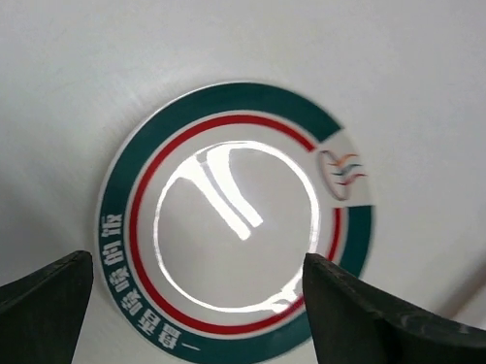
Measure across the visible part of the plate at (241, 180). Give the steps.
True size ≈ 19.9 cm
Edges: (141, 334), (321, 108)
Size in pixels = √((321 - 141)² + (334 - 108)²) = 289 px
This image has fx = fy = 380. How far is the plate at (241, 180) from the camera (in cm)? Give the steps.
Distance from the camera = focal length · true size / size in pixels = 380 · 19.9 / 289 = 26.2 cm
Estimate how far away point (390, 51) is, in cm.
30.1
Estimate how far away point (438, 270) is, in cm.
35.0
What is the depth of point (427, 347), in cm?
6.3
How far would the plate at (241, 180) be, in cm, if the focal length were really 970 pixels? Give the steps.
Distance from the camera = focal length · true size / size in pixels = 970 · 19.9 / 289 = 66.8 cm
